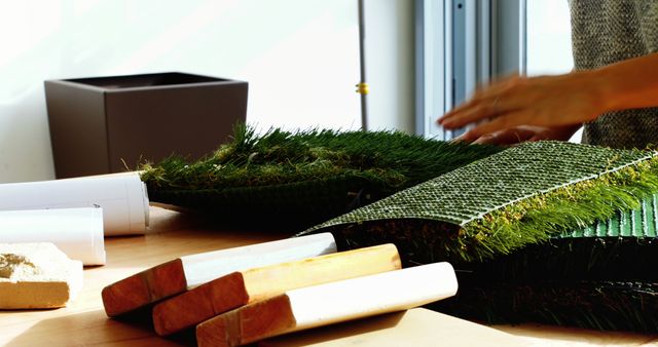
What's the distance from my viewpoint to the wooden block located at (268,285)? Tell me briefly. It's 40.1in away.
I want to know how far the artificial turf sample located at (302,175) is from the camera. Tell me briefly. 53.6in.
